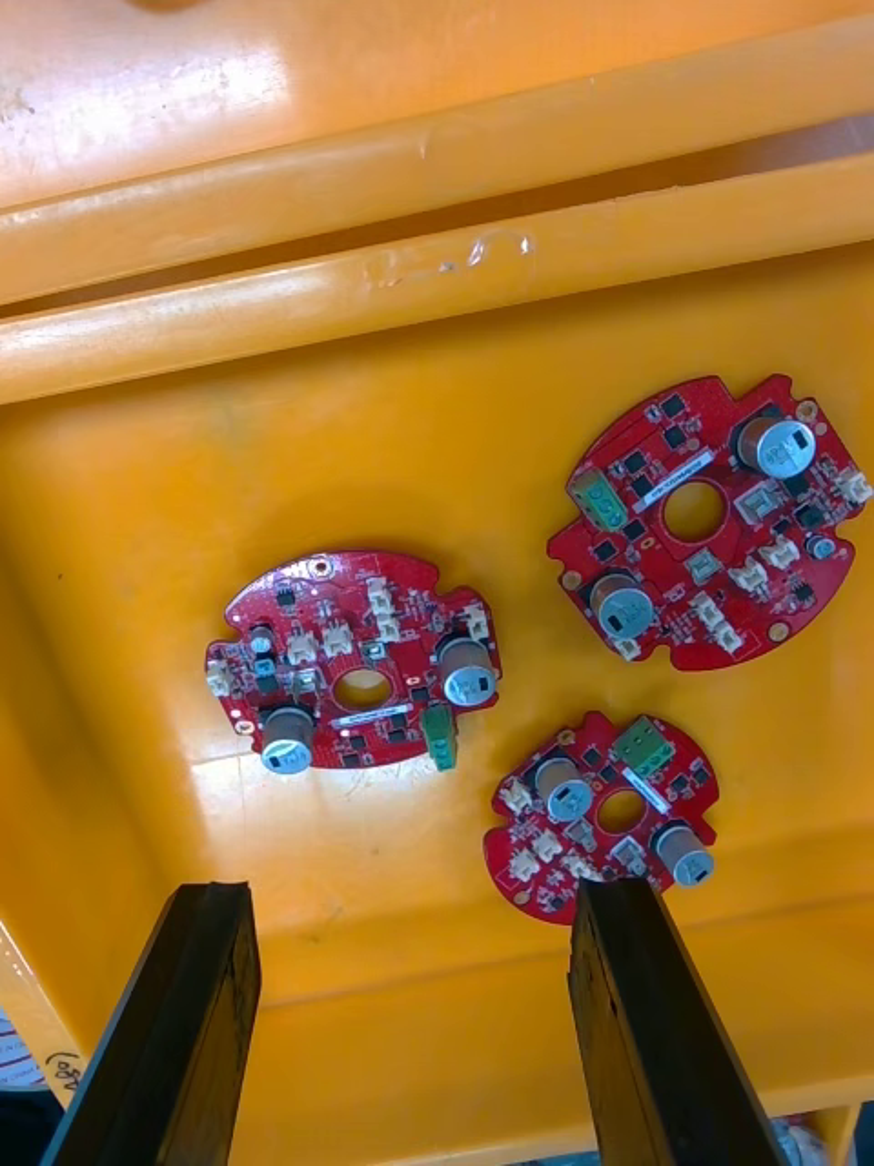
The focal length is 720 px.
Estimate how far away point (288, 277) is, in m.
0.131
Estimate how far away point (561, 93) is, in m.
0.122
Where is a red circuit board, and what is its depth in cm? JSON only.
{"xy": [687, 784], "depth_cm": 26.5}
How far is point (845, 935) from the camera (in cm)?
29.3
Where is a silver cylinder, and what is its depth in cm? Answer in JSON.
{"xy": [774, 447], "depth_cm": 19.4}
